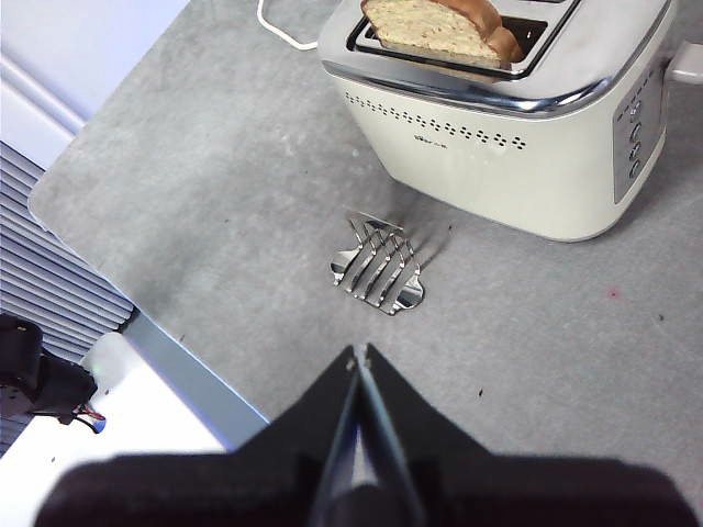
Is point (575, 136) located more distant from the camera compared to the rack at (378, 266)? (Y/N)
N

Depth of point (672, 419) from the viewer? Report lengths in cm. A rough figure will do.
The depth is 35 centimetres.

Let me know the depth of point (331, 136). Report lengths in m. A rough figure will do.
Point (331, 136) sits about 0.63 metres away.

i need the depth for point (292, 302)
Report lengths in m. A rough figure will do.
The camera is 0.54 metres from point (292, 302).

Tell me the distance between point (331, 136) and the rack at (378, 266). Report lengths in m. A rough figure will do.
My estimate is 0.21 metres.

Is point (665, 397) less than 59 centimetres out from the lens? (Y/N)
Y

